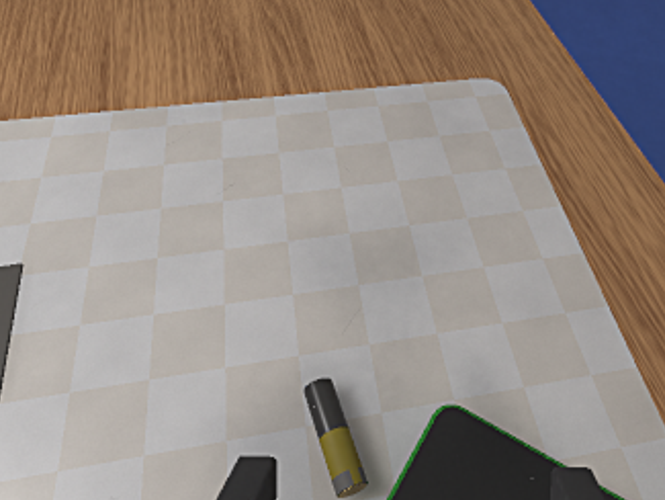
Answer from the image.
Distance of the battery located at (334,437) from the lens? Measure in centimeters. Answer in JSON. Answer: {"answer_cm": 27.0}
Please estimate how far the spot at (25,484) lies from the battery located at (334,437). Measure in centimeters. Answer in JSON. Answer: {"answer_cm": 13.3}
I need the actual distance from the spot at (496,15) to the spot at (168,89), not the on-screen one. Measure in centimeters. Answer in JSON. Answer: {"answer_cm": 26.9}
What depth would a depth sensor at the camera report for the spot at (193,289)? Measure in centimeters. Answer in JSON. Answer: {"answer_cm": 33.4}
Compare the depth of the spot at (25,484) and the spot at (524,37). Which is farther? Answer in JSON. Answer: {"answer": "spot at (524,37)"}
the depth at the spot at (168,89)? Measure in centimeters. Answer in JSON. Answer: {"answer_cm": 43.1}
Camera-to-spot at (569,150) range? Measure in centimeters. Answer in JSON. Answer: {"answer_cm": 38.2}
